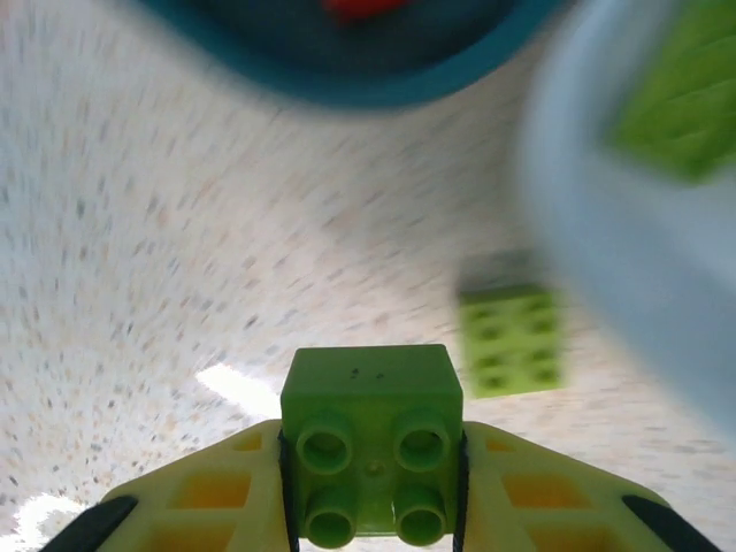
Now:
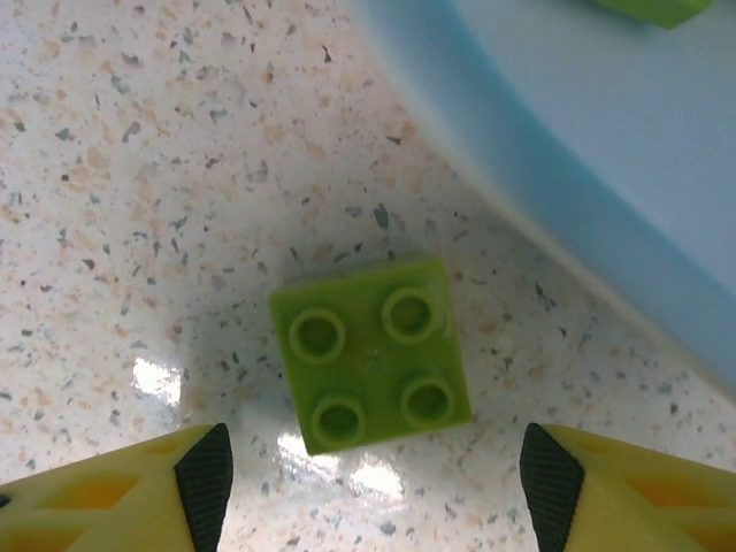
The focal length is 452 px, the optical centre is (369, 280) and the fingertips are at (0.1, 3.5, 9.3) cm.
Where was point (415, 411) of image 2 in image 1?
[537, 377]
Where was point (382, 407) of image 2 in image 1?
[518, 374]
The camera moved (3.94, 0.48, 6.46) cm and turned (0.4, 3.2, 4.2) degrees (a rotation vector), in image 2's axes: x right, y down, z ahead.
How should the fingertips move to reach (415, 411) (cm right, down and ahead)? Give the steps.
Match in image 1: (537, 377)
Lens distortion: small
Corrected for the turn = (537, 377) rotated by (-0.4, -3.2, -4.2) degrees = (516, 367)
Shift in x = 516 - 415 = 101 px
Pixels from centre = 516 - 369 = 147 px
Depth = (focal length * move right - pixels from centre * move ahead) / shift = (452 * 3.94 - 147 * 6.46) / 101 = (1780.88 - 949.62) / 101 = 831.26 / 101 = 8.2 cm
Right of the camera = (x - centre x) * depth / focal length = (415 - 369) * 8.2 / 452 = 0.8 cm
Down from the camera = (y - centre y) * depth / focal length = (411 - 280) * 8.2 / 452 = 2.4 cm
Offset = (right, down, depth) - fingertips = (0.8, 2.4, 8.2) - (0.1, 3.5, 9.3) = (0.7, -1.1, -1.1) cm
Between the fingers? maybe
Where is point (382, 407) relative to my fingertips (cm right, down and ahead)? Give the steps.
Match in image 1: (518, 374)
Lens distortion: small
Corrected for the turn = (518, 374) rotated by (-0.4, -3.2, -4.2) degrees = (497, 366)
Shift in x = 497 - 382 = 115 px
Pixels from centre = 497 - 369 = 128 px
Depth = (focal length * move right - pixels from centre * move ahead) / shift = (452 * 3.94 - 128 * 6.46) / 115 = (1780.88 - 826.88) / 115 = 954 / 115 = 8.3 cm
Right of the camera = (x - centre x) * depth / focal length = (382 - 369) * 8.3 / 452 = 0.2 cm
Down from the camera = (y - centre y) * depth / focal length = (407 - 280) * 8.3 / 452 = 2.3 cm
Offset = (right, down, depth) - fingertips = (0.2, 2.3, 8.3) - (0.1, 3.5, 9.3) = (0.1, -1.2, -1.0) cm
Between the fingers? maybe
